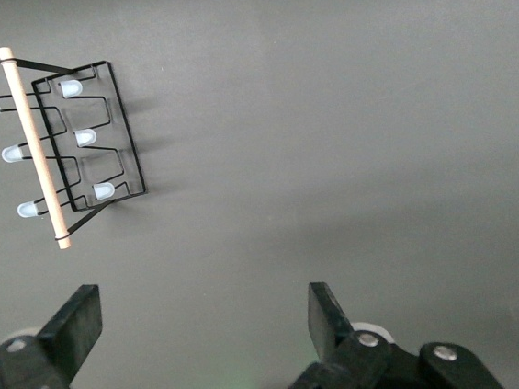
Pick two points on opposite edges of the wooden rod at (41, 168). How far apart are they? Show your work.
Actual size ≈ 25.3 cm
Edge pixels: (3, 47), (66, 247)
Size in the image = √((66 − 3)² + (247 − 47)²) = 210 px
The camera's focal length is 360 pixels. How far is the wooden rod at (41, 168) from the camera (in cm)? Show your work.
Depth = focal length × actual size / size in the image = 360 × 25.3 / 210 = 43.4 cm
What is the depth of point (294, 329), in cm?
65.9
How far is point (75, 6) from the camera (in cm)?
57.0
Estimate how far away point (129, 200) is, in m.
0.622
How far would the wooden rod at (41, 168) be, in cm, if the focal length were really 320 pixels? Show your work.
Depth = focal length × actual size / size in the image = 320 × 25.3 / 210 = 38.6 cm
